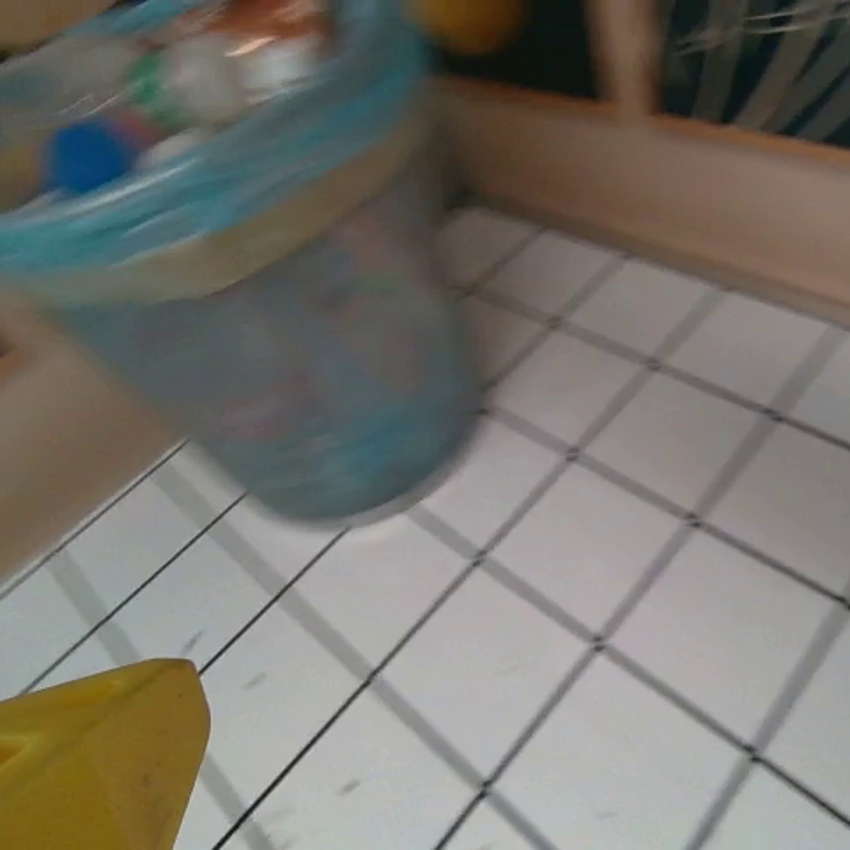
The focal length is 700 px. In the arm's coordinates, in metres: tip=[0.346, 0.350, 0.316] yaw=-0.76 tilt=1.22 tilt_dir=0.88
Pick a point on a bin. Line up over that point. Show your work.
Bin: at (252, 278)
Spot straight below the gripper: below the image
Error right in the image: about -0.138 m
Error up in the image: about 0.228 m
Image right, in the arm's axes = (cos(yaw), sin(yaw)) = (cos(-0.76), sin(-0.76)) = (0.725, -0.689)
Image up, in the arm's axes = (-sin(yaw), cos(yaw)) = (0.689, 0.725)
Move = error right * image right + error up * image up = -0.138 * (0.725, -0.689) + 0.228 * (0.689, 0.725) = (0.057, 0.260) m
Goal = tip + move = (0.346, 0.350) + (0.057, 0.260) = (0.403, 0.610) m
Length of the move = sqrt(0.057^2 + 0.260^2) = 0.266 m
Lined up before the move (within 0.02 m)? 0.266 >= 0.02, so no
